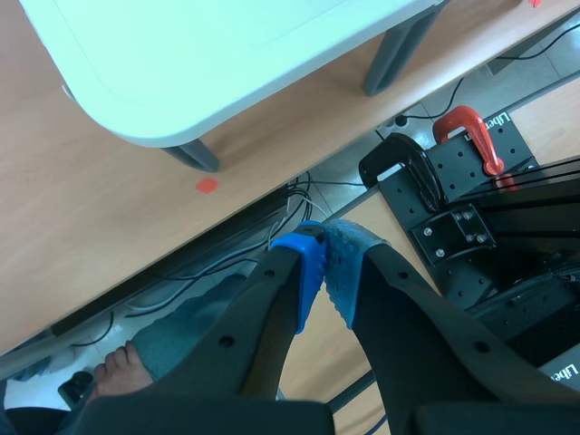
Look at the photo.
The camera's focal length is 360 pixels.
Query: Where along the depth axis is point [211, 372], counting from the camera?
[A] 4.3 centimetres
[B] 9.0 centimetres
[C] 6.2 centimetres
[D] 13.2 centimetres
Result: [C]
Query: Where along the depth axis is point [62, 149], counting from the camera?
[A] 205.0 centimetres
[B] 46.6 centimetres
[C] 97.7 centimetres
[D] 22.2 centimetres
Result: [B]
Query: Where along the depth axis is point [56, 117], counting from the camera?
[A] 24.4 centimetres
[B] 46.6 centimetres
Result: [B]
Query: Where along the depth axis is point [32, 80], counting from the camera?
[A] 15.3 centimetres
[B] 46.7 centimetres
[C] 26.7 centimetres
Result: [B]
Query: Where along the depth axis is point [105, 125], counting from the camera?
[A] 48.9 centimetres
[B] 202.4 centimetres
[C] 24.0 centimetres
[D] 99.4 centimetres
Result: [C]
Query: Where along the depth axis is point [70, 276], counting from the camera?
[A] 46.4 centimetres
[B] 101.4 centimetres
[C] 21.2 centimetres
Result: [A]
